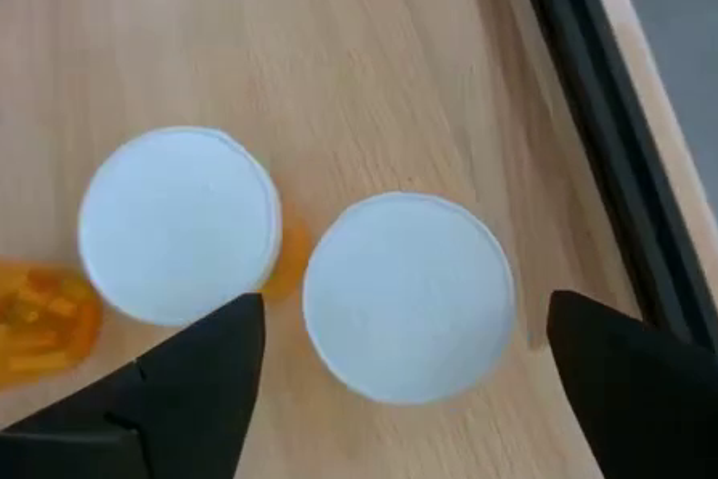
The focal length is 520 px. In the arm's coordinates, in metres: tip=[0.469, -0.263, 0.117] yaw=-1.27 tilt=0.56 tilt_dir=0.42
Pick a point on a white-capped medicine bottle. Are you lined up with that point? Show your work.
White-capped medicine bottle: pixel (407, 315)
Going straight down, the gripper lands at: (420, 319)
Offset right in the image ≈ -0.003 m
Offset up in the image ≈ 0.001 m
Image right, in the arm's axes = (cos(yaw), sin(yaw)) = (cos(-1.27), sin(-1.27)) = (0.296, -0.955)
Image up, in the arm's axes = (-sin(yaw), cos(yaw)) = (0.955, 0.296)
Move = offset right × image right + offset up × image up = -0.003 × (0.296, -0.955) + 0.001 × (0.955, 0.296) = (0.000, 0.003) m
New position = tip + move = (0.469, -0.263) + (0.000, 0.003) = (0.469, -0.260) m
Length of the move = √(0.000² + 0.003²) = 0.003 m
Lined up (within 0.02 m)? 0.003 < 0.02, so yes
